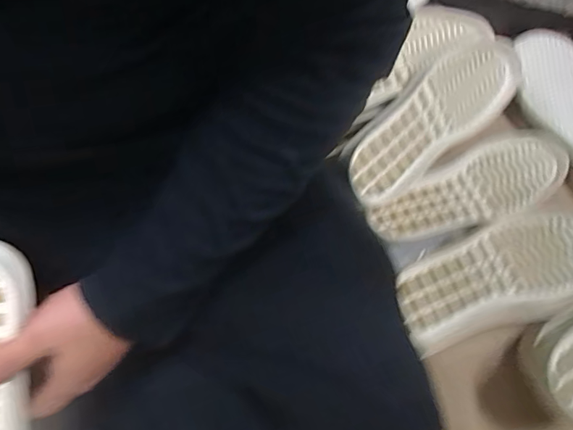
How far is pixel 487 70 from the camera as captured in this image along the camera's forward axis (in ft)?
1.69

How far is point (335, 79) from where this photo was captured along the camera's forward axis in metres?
0.26

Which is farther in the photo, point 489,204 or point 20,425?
point 489,204

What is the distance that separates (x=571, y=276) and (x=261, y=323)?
14.22 inches

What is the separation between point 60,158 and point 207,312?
0.15 meters

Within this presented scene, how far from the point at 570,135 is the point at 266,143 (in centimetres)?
43.3

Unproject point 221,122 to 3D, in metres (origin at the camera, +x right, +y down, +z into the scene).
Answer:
(-0.044, -0.061, 0.272)

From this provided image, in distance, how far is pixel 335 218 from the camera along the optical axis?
0.36 meters

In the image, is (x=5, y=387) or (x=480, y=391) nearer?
(x=5, y=387)

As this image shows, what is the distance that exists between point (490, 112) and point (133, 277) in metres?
0.47

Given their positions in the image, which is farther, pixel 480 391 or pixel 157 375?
pixel 480 391

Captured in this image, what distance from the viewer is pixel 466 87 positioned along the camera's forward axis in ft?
1.66

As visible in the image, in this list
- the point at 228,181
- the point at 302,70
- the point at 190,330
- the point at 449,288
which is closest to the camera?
the point at 302,70

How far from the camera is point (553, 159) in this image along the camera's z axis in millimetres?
528

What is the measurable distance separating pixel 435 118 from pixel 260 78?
296 mm

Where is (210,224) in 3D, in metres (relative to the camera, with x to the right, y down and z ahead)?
(-0.052, 0.006, 0.277)

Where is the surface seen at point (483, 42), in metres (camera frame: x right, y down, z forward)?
(0.238, -0.210, 0.522)

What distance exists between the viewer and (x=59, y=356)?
26.0cm

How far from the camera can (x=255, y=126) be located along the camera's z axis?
268 millimetres

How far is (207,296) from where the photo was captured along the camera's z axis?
31.5 cm

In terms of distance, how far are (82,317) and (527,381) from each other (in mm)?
408

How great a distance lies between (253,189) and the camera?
27.8 cm

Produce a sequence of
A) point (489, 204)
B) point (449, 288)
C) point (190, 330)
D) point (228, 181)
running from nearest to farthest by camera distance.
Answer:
point (228, 181)
point (190, 330)
point (449, 288)
point (489, 204)
